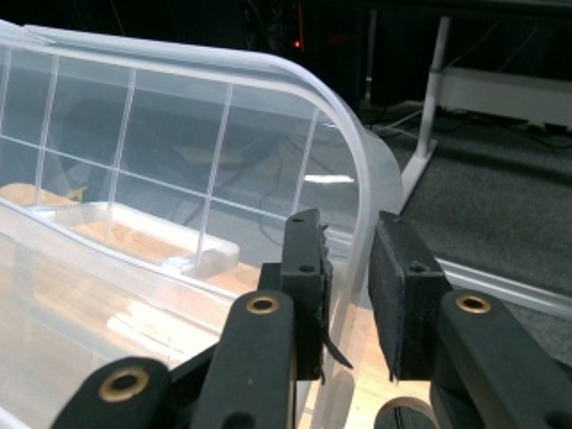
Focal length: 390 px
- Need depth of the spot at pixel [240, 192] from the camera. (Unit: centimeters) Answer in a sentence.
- From the lens, the spot at pixel [240, 192] is about 21.5 centimeters away.
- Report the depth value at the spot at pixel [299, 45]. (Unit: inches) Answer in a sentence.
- The camera is separated from the spot at pixel [299, 45] by 69.2 inches.
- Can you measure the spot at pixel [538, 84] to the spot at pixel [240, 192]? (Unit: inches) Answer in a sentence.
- The distance separating the spot at pixel [538, 84] and the spot at pixel [240, 192] is roughly 52.9 inches.
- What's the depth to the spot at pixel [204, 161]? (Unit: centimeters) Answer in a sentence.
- Looking through the camera, the spot at pixel [204, 161] is about 22.0 centimeters away.
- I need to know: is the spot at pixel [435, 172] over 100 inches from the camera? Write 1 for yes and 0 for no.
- 0
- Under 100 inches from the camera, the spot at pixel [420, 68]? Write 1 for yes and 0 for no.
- 1
